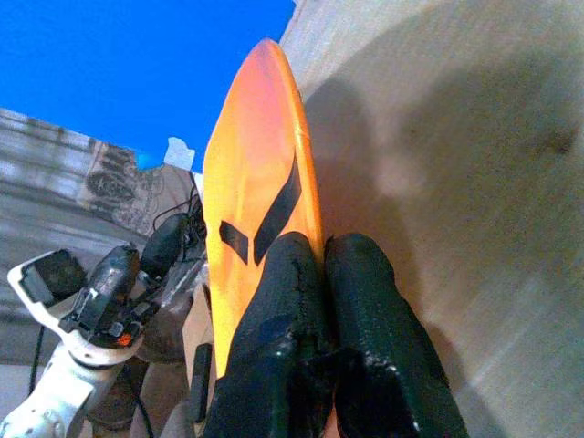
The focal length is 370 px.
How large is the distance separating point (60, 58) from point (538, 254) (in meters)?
0.400

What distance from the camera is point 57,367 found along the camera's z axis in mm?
322

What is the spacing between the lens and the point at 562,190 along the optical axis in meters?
0.102

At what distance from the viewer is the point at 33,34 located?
324mm

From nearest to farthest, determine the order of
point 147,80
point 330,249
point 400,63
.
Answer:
1. point 330,249
2. point 400,63
3. point 147,80

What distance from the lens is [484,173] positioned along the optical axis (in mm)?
125

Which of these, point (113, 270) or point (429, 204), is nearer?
point (429, 204)

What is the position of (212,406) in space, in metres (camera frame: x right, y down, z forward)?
(-0.014, 0.032, 0.062)

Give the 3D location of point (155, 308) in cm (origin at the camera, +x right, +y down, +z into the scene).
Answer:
(-12.1, 8.3, 32.4)

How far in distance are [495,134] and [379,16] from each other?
0.131m

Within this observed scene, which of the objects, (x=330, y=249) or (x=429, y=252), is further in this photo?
(x=429, y=252)

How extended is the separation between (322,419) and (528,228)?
83 millimetres

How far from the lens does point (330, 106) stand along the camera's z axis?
24.0cm

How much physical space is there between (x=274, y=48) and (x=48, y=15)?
0.938 ft

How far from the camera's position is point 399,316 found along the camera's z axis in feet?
0.213

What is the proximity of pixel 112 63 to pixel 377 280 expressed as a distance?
14.57 inches

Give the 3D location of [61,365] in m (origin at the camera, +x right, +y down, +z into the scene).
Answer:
(-0.202, 0.132, 0.321)

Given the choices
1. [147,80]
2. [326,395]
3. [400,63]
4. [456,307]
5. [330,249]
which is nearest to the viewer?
[326,395]

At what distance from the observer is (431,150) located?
0.495 feet

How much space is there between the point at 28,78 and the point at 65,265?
17.8cm

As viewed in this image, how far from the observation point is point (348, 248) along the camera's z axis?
82 mm

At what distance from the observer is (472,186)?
5.03 inches

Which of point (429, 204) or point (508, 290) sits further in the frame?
point (429, 204)
